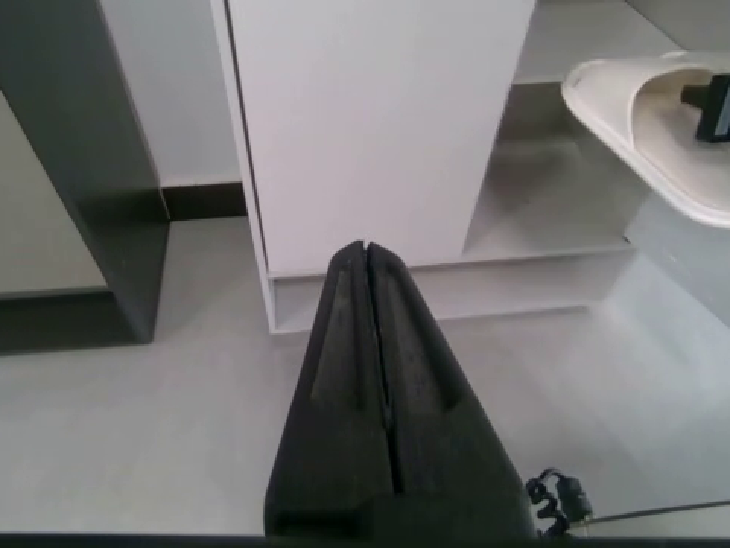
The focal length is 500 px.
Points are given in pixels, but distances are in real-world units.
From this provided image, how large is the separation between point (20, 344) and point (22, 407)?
0.226ft

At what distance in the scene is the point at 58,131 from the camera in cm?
36.2

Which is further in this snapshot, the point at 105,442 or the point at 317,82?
the point at 105,442

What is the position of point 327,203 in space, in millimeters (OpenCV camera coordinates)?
(-32, -59, 419)

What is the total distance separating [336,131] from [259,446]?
30.8 cm

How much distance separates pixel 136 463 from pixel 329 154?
1.130 ft

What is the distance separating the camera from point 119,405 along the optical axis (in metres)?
0.496

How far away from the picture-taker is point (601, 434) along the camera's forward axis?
520 mm

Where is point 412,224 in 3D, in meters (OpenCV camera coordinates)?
(0.042, -0.045, 0.455)

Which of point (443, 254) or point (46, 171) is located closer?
point (46, 171)

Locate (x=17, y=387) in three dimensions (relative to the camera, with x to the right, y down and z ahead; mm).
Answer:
(-371, 121, 499)

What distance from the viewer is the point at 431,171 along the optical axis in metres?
0.411

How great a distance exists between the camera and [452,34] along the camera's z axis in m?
0.326

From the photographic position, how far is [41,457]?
0.457 m

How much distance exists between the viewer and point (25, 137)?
1.074 feet

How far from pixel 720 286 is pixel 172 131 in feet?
1.918

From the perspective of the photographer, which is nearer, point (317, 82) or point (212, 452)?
point (317, 82)

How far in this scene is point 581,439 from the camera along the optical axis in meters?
0.514

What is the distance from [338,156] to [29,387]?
41.5 centimetres

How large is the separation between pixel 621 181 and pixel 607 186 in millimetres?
23

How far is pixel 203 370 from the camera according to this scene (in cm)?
52.9
